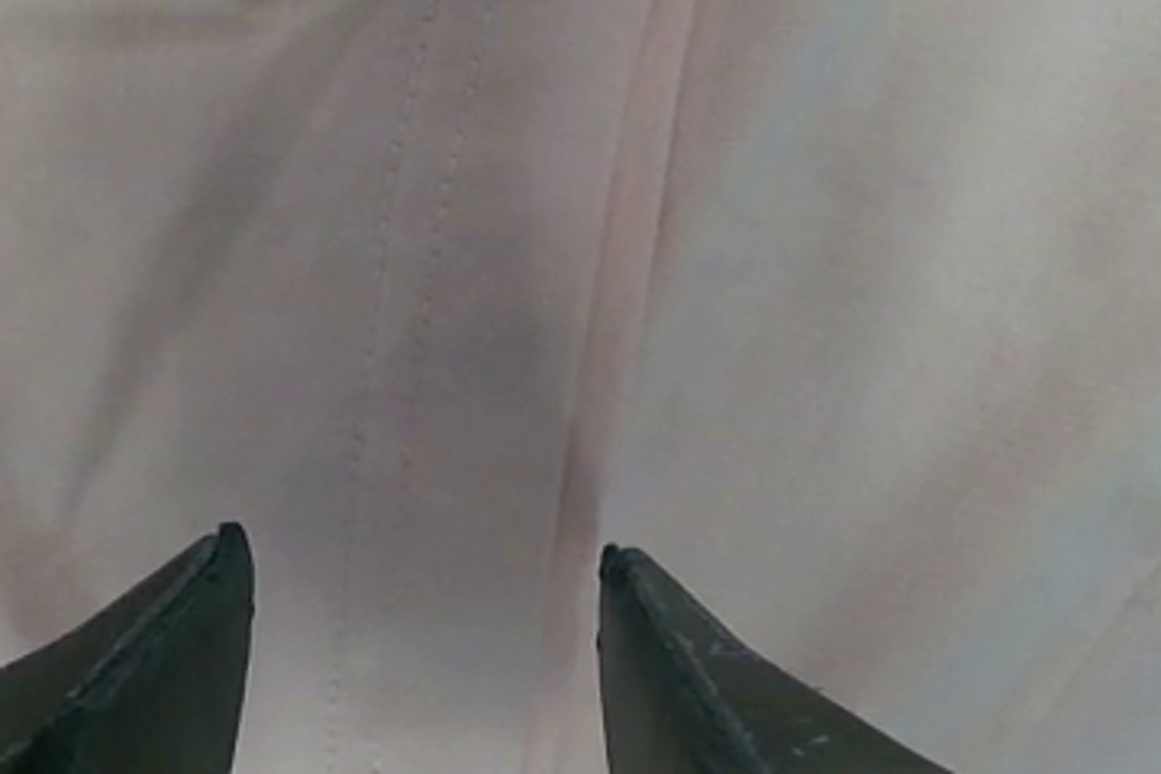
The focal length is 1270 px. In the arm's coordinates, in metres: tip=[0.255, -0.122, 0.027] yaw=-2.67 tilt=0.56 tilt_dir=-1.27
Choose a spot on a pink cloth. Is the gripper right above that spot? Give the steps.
Pink cloth: pixel (840, 124)
Spot straight below the gripper: (414, 507)
Gap right in the picture ≈ 0.053 m
Gap up in the picture ≈ 0.051 m
Picture right, in the arm's axes = (cos(yaw), sin(yaw)) = (cos(-2.67), sin(-2.67)) = (-0.891, -0.454)
Picture up, in the arm's axes = (-sin(yaw), cos(yaw)) = (0.454, -0.891)
Move = gap right × picture right + gap up × picture up = 0.053 × (-0.891, -0.454) + 0.051 × (0.454, -0.891) = (-0.024, -0.070) m
Target = tip + move = (0.255, -0.122) + (-0.024, -0.070) = (0.231, -0.192) m
Distance to move = √((-0.024)² + (-0.070)²) = 0.074 m
Lined up (within 0.02 m)? 0.074 ≥ 0.02, so no
